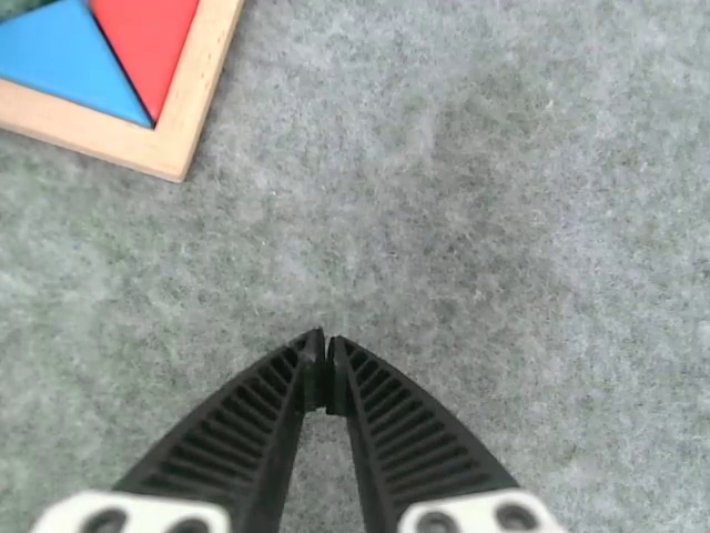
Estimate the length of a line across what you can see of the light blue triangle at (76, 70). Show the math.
True size: about 2.0 cm
Opposite edges: (67, 99), (93, 21)
Size in the image = sqrt((93 - 67)^2 + (99 - 21)^2) = 82 px
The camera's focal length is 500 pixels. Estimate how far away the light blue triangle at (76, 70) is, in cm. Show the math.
Distance from the camera = focal length * true size / size in the image = 500 * 2.0 / 82 = 12.2 cm
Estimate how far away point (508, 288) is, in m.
0.158
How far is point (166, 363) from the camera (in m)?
0.128
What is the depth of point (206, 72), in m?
0.129
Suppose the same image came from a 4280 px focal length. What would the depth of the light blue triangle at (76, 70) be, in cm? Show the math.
Distance from the camera = focal length * true size / size in the image = 4280 * 2.0 / 82 = 104.4 cm
